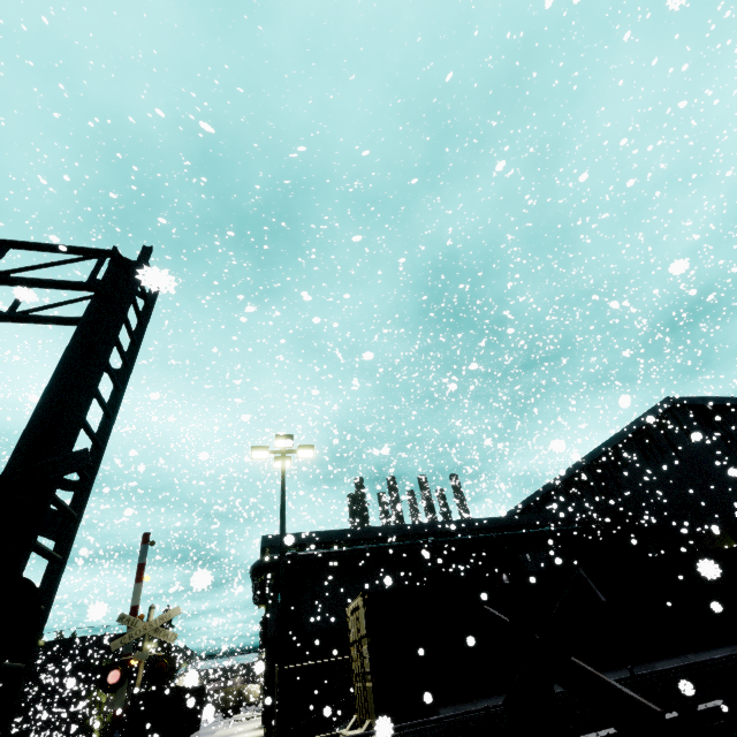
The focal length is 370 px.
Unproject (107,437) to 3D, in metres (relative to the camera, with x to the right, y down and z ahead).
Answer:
(-3.63, 0.95, 5.12)

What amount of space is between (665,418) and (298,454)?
100ft

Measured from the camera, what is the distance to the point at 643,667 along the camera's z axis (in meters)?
9.55

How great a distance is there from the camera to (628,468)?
107 ft

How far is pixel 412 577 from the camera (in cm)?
2636

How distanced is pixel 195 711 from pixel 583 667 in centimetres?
3425

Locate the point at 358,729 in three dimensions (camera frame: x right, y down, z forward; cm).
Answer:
(-24, 899, 918)

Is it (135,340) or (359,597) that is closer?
(135,340)

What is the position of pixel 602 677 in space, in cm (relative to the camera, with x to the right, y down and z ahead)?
(92, 121, 145)

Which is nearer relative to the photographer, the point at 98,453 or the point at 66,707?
the point at 98,453

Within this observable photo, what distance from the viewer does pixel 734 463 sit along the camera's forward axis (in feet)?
87.5

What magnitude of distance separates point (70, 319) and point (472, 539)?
28331mm

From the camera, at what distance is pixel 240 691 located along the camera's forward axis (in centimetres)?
6131

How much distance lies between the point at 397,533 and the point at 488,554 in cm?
751

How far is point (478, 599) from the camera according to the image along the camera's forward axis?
9906 mm

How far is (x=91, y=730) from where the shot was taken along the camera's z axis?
48875 mm

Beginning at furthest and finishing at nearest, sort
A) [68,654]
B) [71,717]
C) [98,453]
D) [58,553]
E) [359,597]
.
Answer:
[68,654] > [71,717] > [359,597] > [98,453] > [58,553]

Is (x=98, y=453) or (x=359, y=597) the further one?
(x=359, y=597)

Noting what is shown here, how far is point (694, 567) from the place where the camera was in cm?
1178

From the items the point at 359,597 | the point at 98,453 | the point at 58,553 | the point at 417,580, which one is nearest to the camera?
the point at 58,553

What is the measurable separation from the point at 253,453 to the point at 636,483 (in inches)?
1316

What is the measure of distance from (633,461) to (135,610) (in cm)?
3681

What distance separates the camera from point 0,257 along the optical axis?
19.0ft
